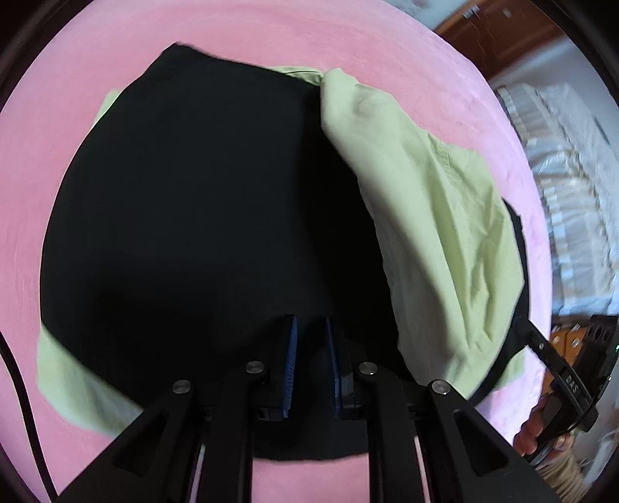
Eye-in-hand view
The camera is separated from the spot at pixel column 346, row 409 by 64 mm.
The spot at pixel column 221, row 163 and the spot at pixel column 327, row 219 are 66 mm apart.
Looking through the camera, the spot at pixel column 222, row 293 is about 110 mm away.
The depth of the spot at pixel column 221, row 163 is 115 mm.
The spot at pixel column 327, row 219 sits 127 mm from the camera.
